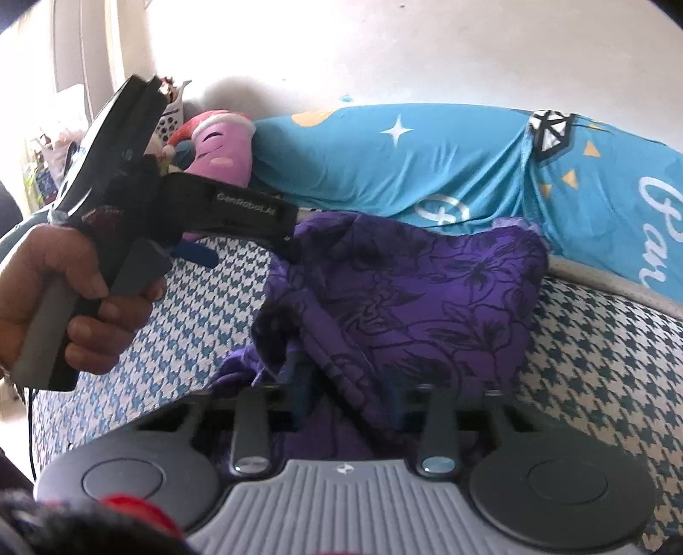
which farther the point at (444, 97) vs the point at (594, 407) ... point at (444, 97)
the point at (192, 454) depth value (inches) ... 2.2
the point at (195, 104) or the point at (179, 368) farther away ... point at (195, 104)
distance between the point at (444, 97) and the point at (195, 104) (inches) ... 32.0
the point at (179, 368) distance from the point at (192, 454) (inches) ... 9.5
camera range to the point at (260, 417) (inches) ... 2.9
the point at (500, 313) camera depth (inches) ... 7.4
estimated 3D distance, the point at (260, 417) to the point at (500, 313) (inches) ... 6.6
